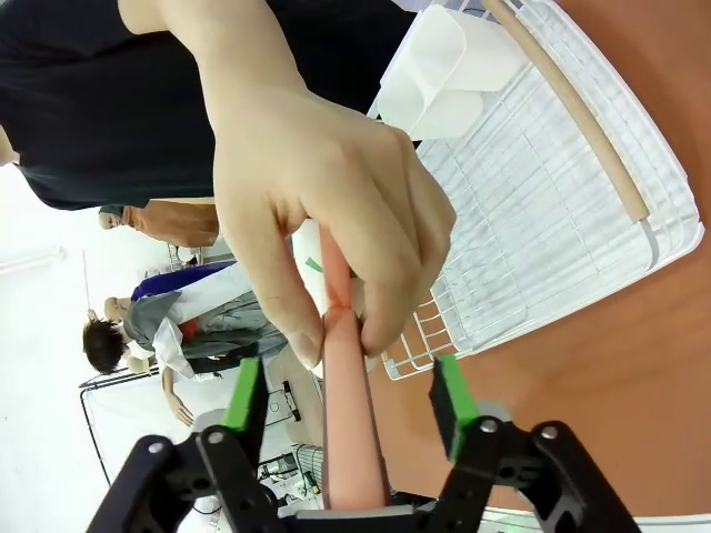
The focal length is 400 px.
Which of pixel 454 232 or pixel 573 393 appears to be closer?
pixel 573 393

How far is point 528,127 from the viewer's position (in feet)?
1.419

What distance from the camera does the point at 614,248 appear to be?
1.189ft

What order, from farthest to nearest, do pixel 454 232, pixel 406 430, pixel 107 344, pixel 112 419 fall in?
pixel 112 419, pixel 107 344, pixel 406 430, pixel 454 232

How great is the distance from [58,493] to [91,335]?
2404 millimetres

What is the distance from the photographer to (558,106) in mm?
385

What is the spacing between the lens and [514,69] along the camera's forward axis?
36.1cm

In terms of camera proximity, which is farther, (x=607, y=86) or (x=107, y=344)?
(x=107, y=344)

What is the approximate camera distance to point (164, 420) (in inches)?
115.33

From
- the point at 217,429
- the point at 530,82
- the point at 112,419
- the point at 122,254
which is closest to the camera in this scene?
the point at 217,429

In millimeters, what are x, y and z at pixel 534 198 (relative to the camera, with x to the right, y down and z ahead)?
(217, -92, 451)

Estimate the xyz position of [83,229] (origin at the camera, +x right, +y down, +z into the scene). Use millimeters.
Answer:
(-2767, -451, 3426)

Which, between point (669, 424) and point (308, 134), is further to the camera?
point (669, 424)

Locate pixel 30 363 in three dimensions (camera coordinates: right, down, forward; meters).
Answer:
(-2.960, 0.820, 2.733)

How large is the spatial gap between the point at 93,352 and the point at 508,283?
5.245ft

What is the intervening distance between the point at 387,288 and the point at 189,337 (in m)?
1.711

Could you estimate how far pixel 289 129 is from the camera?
16.7 cm

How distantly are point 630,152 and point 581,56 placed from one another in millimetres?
117

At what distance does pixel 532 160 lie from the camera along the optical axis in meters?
0.440

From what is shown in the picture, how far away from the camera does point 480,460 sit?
0.090m

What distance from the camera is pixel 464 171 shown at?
0.551 meters

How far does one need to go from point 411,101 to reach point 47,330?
153.59 inches

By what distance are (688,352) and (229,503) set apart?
0.425 meters
